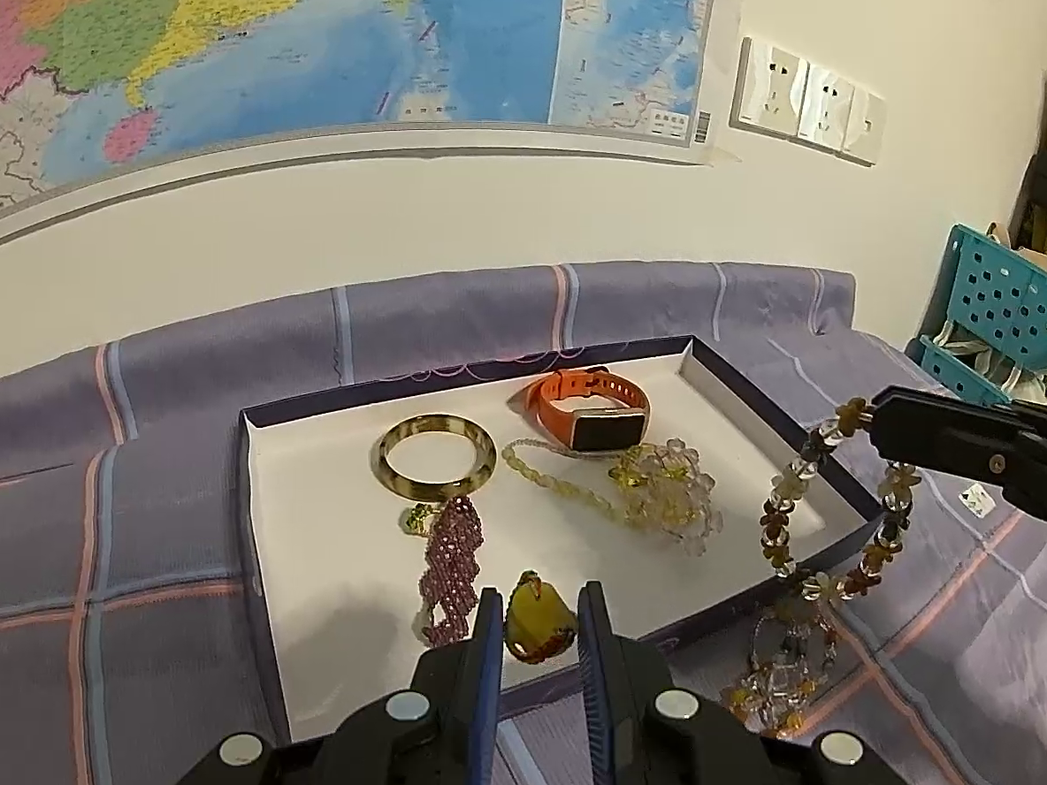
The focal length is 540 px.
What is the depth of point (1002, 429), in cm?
10.8
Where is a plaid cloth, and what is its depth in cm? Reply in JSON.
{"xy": [84, 570], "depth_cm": 19.6}
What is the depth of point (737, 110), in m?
0.374
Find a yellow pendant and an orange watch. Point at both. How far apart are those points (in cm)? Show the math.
Yellow pendant: pixel (541, 626), depth ≈ 11.9 cm
Orange watch: pixel (585, 430), depth ≈ 29.4 cm
Offset in the image plane ≈ 6.2 cm
Depth offset = 29.4 − 11.9 = 17.5 cm
Straight-line distance = √(offset in the image plane² + depth offset²) = √(6.2² + 17.5²) = 18.6 cm
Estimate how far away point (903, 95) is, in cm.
42.3
